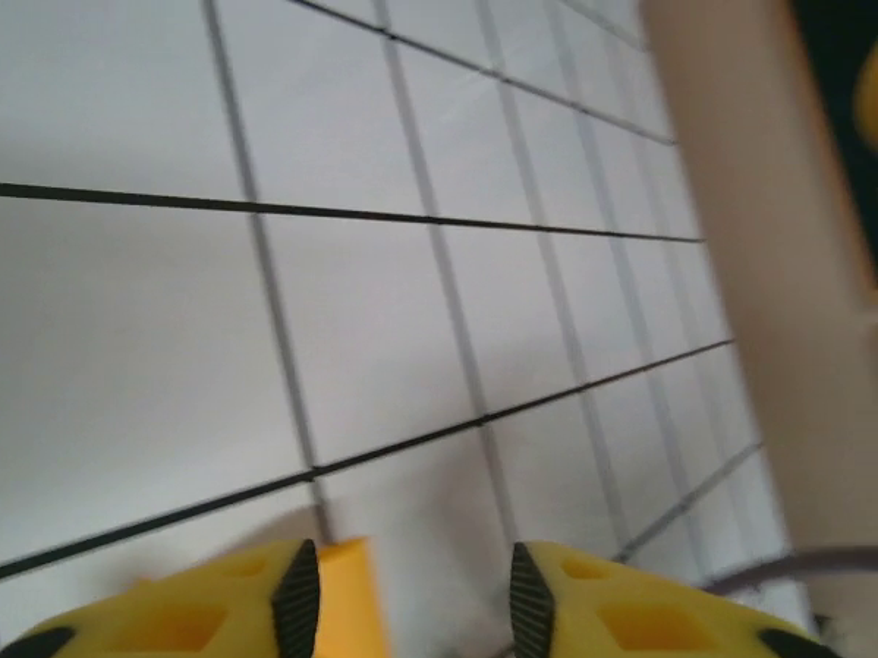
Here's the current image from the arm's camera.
[request] Q: Based on the wrist camera image, which vertical direction must the end effector shift to point directly at the paper at pixel (343, 623)?
[reply] down
[request] For alignment with the paper at pixel (343, 623), what lateral step should the arm take in millimeters?
[reply] left: 23
[request] Along the approach direction, how far is the paper at pixel (343, 623) past the fingertips in millimeters?
[reply] 64
